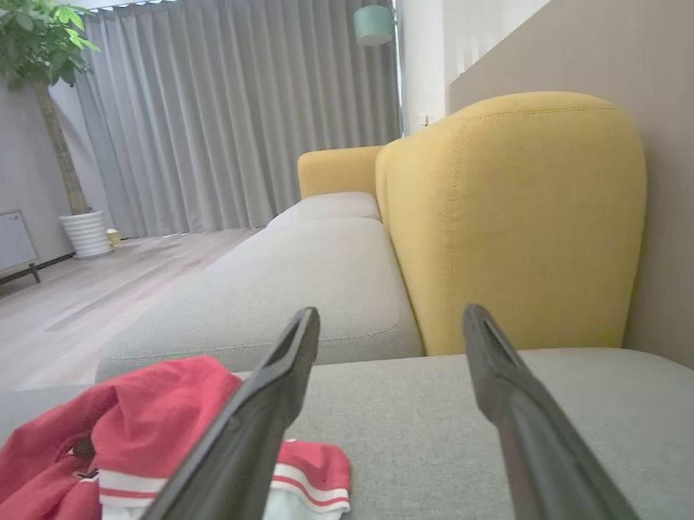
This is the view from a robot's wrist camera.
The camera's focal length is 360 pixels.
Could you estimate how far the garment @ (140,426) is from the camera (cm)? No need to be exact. 22 cm.
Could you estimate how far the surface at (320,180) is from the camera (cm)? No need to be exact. 286 cm.
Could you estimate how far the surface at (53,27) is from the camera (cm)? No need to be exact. 282 cm.
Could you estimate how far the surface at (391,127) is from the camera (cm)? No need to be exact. 359 cm.
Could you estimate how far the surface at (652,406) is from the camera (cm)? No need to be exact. 28 cm.
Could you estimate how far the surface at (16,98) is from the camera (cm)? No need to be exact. 292 cm.
